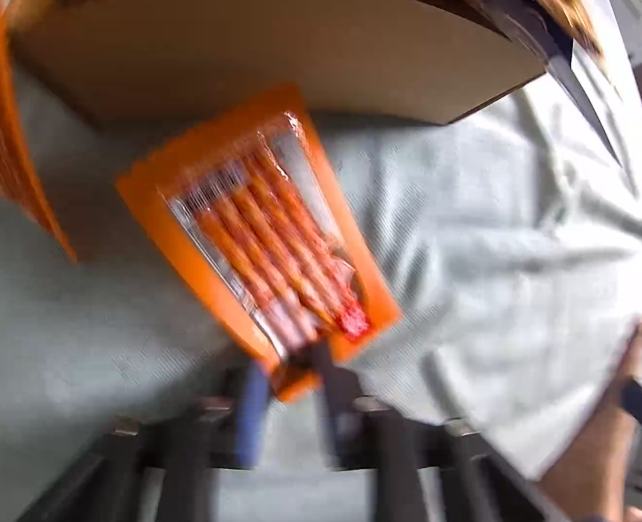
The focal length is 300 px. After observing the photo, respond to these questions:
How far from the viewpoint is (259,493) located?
0.352 feet

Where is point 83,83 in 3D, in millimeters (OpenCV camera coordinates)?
(-83, -65, 68)

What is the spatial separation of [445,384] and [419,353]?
0.081 feet

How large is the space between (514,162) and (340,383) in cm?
15.7

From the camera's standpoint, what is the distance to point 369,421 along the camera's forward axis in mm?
70

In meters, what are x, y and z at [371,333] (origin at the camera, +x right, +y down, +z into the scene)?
(0.019, 0.027, 0.110)

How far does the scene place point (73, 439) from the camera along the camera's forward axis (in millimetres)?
85

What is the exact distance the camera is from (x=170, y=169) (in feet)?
0.25

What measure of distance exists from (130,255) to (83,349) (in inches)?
1.79

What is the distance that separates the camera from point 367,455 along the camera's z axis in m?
0.07

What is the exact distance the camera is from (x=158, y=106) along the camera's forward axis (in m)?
0.10

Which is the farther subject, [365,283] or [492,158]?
[492,158]

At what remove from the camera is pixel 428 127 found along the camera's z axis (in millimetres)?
133

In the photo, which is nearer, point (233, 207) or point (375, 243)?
point (233, 207)

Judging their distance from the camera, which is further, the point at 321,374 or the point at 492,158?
the point at 492,158

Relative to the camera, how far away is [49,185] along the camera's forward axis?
8.7cm

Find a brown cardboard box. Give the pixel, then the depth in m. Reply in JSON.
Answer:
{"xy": [276, 46], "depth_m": 0.078}
